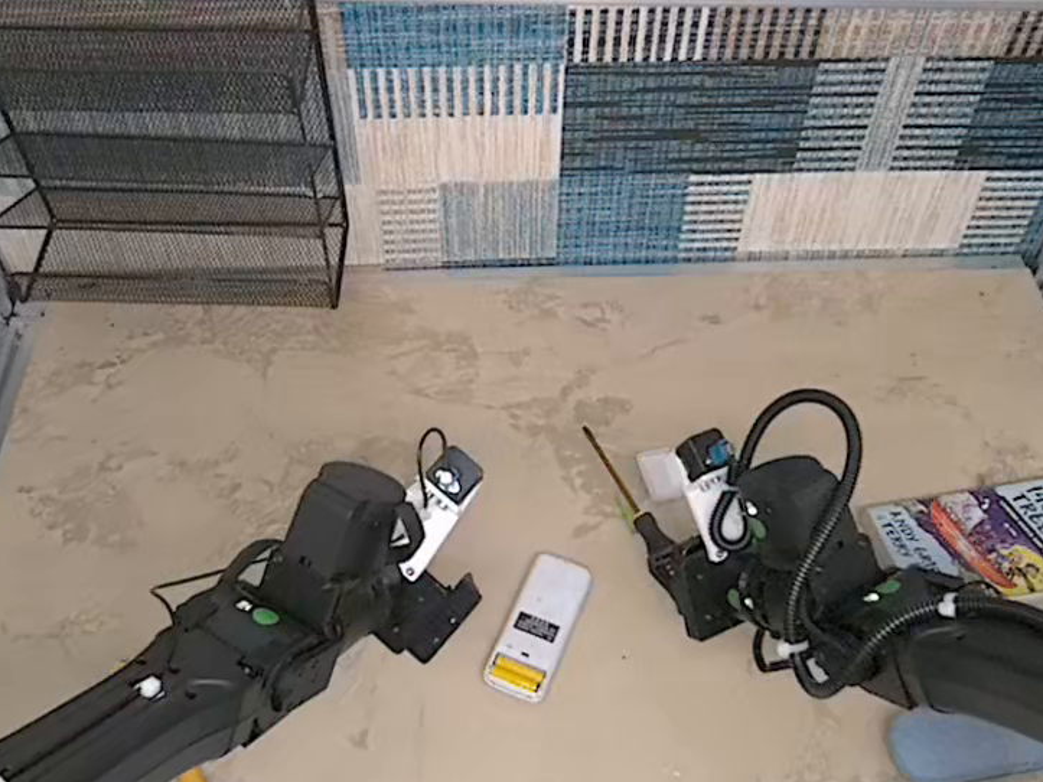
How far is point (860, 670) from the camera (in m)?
0.662
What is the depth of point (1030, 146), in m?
1.166
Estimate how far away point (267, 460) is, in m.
1.079
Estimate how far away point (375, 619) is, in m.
0.733
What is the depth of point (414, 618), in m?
0.779
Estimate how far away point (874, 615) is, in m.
0.661
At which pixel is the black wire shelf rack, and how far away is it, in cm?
(113, 140), 113.0 cm
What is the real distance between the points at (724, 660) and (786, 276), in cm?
48.1
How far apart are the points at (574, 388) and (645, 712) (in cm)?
35.1
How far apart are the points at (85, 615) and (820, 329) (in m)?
0.795
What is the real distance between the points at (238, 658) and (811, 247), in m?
0.898
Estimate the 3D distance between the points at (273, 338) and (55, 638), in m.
0.381
